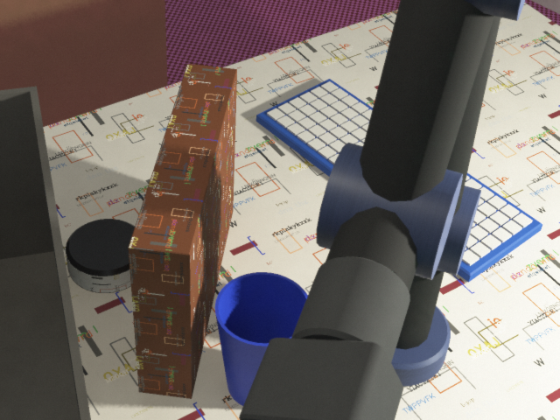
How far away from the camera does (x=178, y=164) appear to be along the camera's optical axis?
89.0 cm

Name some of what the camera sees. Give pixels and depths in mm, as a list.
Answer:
- can [101, 255]: 1030 mm

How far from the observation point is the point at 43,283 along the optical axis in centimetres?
104.0

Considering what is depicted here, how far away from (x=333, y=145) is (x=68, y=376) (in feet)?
1.46

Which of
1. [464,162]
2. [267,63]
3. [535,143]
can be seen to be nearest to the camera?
[464,162]

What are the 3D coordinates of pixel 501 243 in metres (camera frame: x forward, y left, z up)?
(1.107, -0.250, -0.038)

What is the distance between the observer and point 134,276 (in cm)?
83.6

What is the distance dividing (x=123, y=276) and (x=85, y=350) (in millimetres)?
88

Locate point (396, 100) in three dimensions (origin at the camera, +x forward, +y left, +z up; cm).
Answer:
(63.8, -7.6, 7.1)

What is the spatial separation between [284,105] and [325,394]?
0.73 m

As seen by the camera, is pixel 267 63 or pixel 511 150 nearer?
pixel 511 150

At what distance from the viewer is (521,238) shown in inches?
43.93

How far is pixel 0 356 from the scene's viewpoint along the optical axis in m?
0.97

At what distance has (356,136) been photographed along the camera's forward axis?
122.7 centimetres

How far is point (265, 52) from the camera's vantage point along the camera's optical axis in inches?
118.75

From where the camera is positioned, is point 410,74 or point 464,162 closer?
point 410,74

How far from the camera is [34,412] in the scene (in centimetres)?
92.4

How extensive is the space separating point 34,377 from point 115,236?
7.01 inches
